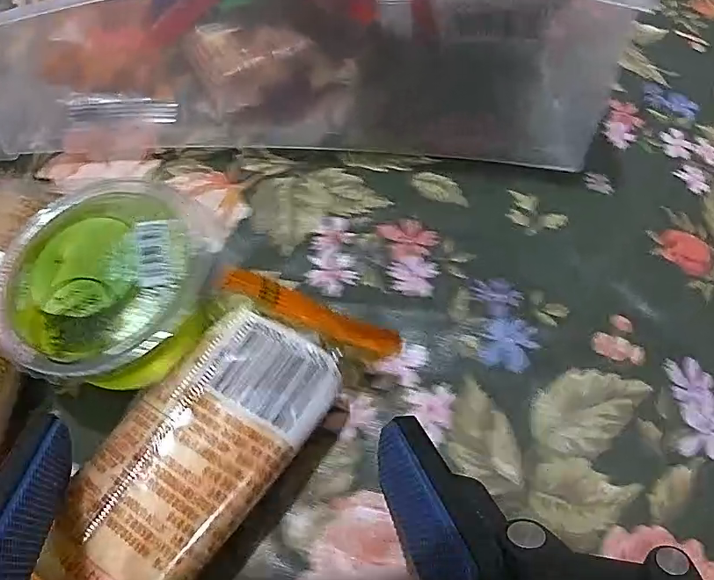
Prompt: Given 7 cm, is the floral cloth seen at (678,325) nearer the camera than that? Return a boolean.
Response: False

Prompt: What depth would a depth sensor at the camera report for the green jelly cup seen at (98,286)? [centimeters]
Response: 11.4 cm.

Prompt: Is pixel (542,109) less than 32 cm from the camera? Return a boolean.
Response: True

